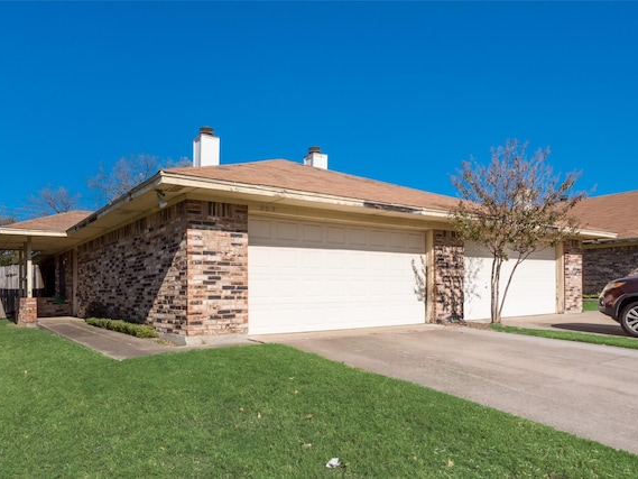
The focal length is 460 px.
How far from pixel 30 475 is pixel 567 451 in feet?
12.8

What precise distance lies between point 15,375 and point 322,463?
4.98 metres

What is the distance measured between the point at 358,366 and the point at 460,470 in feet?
9.96

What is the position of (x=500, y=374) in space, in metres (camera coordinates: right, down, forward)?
(2.33, 1.73, 5.93)

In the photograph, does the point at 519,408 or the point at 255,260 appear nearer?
the point at 519,408

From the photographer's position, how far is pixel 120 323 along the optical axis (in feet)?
32.1

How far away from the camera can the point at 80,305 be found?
15893 millimetres

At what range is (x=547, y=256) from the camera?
14.0 meters

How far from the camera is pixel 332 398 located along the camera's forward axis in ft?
14.9

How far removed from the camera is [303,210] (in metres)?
9.11

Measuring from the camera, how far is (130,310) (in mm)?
10568

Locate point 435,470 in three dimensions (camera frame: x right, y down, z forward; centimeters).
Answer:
(80, 158, 315)

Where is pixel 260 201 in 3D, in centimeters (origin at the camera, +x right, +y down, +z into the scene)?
(-108, -71, 845)

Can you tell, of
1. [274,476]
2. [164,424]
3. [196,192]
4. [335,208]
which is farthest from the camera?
[335,208]

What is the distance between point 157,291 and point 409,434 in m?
6.45

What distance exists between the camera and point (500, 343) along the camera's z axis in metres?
8.23

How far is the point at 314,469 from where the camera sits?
126 inches

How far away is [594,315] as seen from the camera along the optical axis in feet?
45.5

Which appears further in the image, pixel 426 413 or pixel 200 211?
pixel 200 211

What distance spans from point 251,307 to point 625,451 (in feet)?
20.4

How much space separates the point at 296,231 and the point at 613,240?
47.1 ft

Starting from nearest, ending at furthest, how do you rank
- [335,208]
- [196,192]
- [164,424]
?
1. [164,424]
2. [196,192]
3. [335,208]

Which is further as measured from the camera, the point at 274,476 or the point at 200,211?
the point at 200,211
